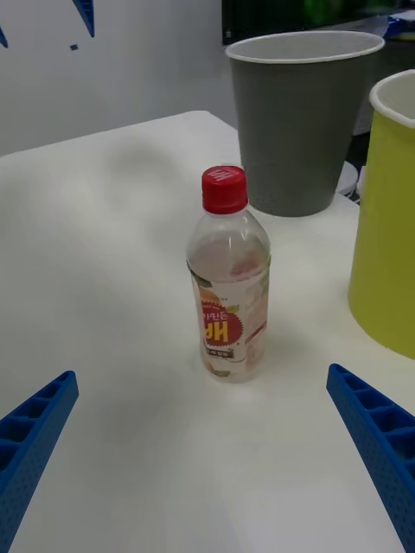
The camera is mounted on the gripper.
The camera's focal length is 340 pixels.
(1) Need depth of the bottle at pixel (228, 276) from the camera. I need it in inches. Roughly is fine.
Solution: 10
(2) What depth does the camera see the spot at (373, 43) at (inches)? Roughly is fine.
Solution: 18
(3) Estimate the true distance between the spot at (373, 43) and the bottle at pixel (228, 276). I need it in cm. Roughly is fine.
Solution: 44
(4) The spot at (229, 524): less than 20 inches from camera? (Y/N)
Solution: Y.
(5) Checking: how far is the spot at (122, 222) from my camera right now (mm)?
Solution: 593
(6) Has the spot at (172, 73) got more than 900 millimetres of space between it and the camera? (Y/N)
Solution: Y.
